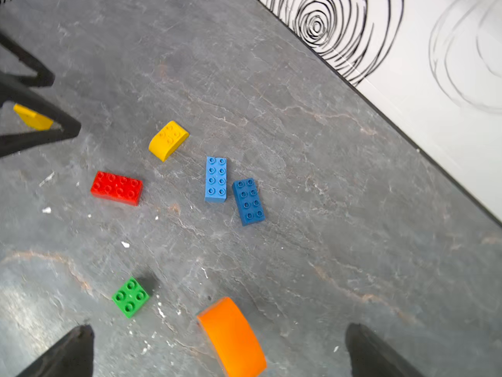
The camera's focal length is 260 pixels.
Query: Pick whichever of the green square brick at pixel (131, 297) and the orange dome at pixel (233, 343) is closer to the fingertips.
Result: the orange dome
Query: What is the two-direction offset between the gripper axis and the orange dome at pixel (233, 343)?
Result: right 0.8 cm / down 10.7 cm
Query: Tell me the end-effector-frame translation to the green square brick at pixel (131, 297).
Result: left 10.8 cm / down 15.2 cm / forward 15.8 cm
